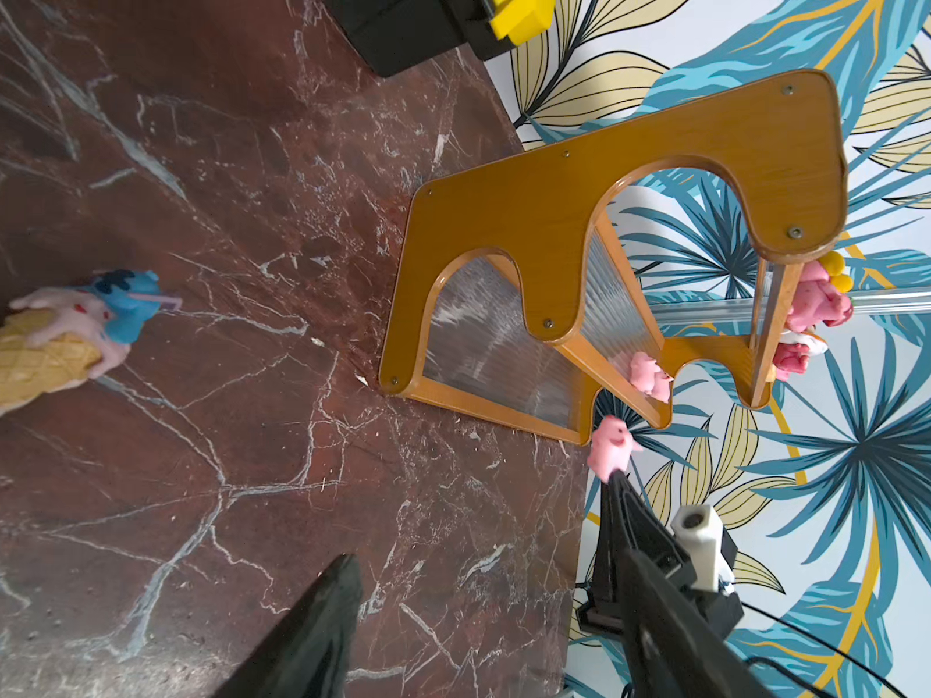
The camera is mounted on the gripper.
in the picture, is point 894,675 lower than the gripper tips Yes.
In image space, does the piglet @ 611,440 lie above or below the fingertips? Above.
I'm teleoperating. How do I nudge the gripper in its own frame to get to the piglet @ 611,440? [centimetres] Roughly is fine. 10 centimetres right, then 11 centimetres down, then 18 centimetres forward.
